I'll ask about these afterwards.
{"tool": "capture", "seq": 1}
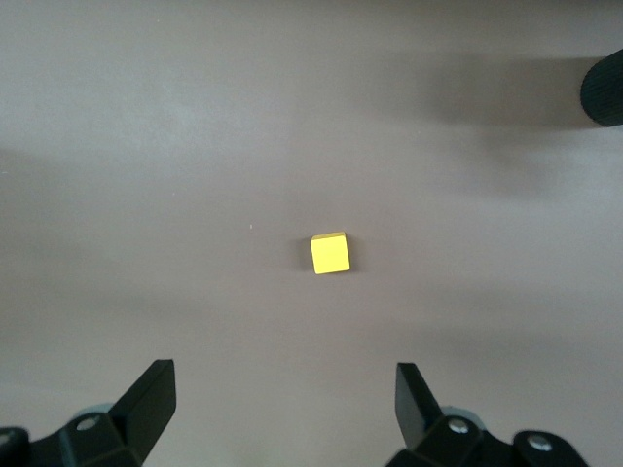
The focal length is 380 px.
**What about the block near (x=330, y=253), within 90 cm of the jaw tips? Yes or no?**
yes

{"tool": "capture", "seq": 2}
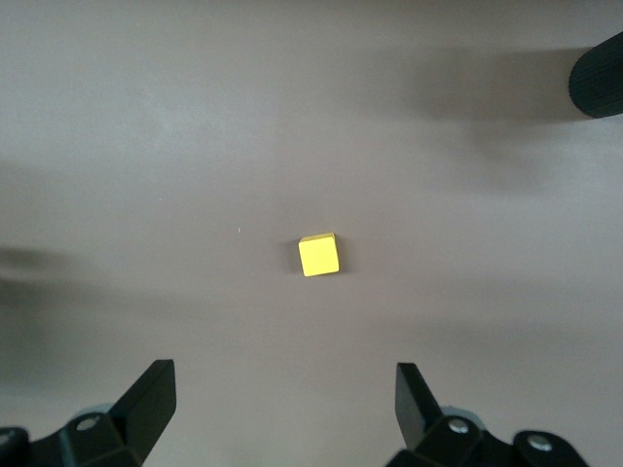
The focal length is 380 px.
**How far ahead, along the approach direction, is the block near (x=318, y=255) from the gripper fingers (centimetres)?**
around 36.2 cm

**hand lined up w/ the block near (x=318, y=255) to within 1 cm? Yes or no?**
no

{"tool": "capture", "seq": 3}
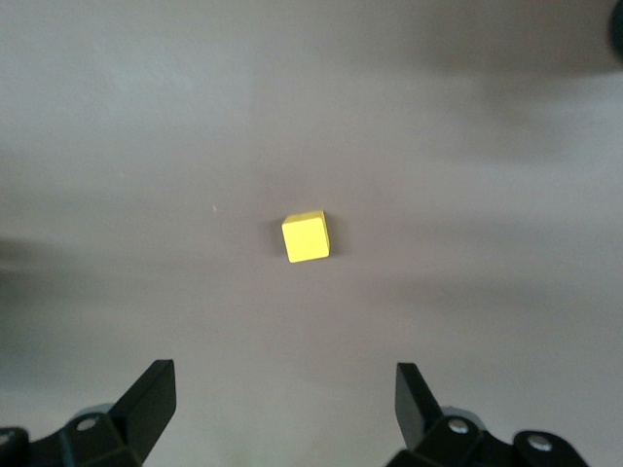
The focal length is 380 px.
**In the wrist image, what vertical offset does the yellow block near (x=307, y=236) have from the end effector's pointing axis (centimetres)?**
up 2.4 cm

